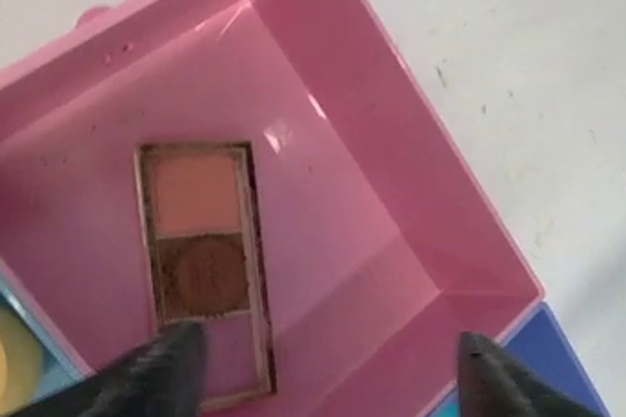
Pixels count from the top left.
Operator: How far does the arm still need to advance before the fingertips are even with the pink palette @ [206, 270], in cm? Round it. Say it as you would aloud.
Robot: Ten centimetres
Operator: In the left-right direction, how far is the pink palette @ [206, 270] from the fingers, in cm? Round it. Say it as you would aloud.
Robot: Five centimetres left
